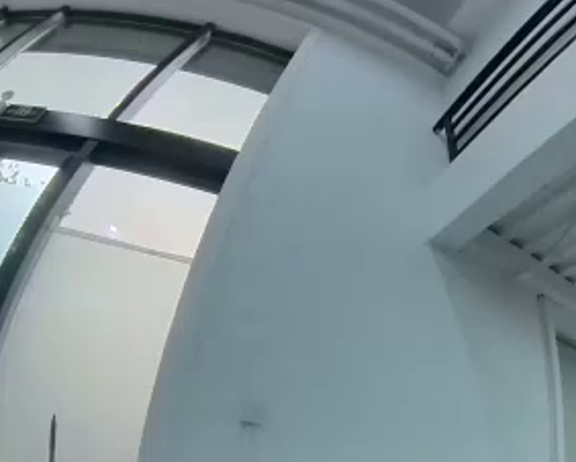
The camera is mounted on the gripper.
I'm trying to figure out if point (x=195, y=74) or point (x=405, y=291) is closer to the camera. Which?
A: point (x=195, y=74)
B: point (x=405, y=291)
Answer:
B
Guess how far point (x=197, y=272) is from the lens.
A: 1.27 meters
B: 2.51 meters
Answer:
A
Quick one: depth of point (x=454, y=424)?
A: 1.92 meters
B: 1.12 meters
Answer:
B
